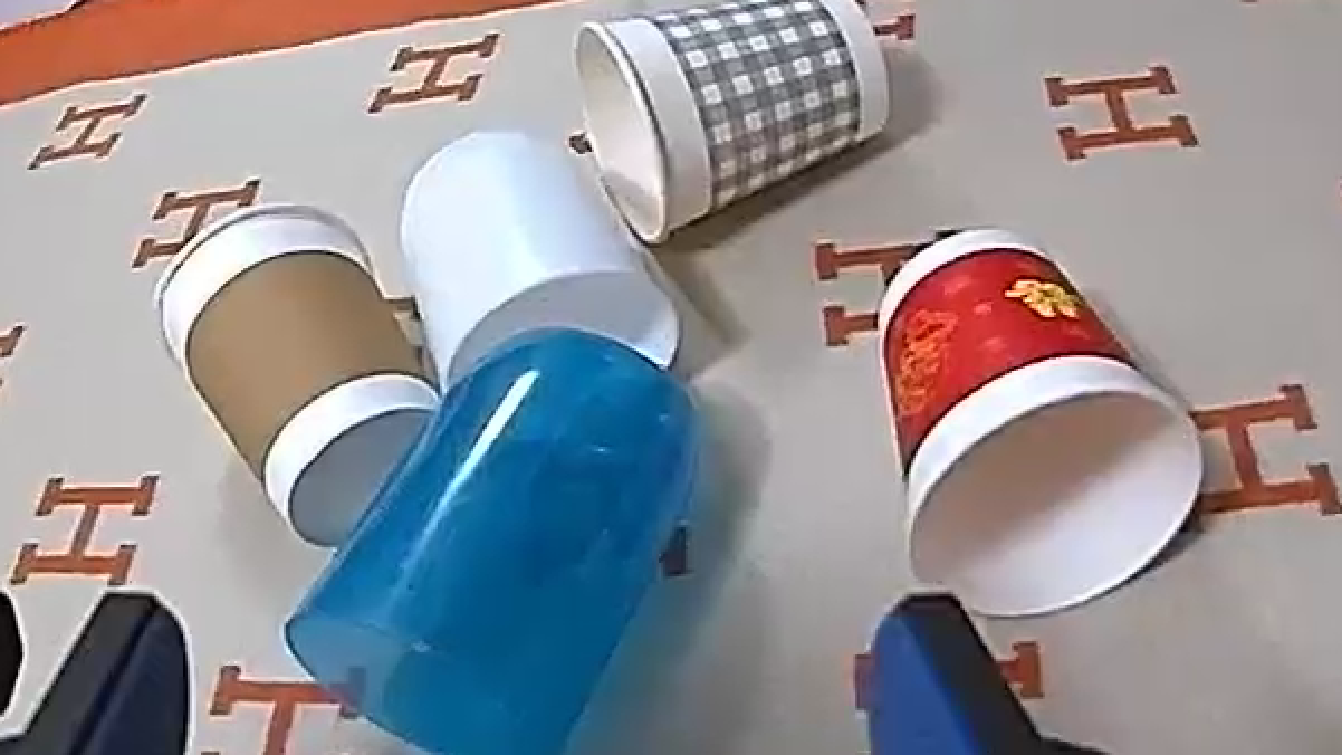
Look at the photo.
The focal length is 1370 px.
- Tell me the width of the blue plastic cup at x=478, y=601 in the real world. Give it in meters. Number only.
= 0.067
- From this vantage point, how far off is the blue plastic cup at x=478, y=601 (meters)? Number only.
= 0.296
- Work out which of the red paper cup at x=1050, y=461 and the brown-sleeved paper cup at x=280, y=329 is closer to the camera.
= red paper cup
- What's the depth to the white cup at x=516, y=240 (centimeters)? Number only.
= 38.1
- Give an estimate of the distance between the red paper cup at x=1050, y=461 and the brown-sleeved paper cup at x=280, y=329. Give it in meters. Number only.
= 0.206
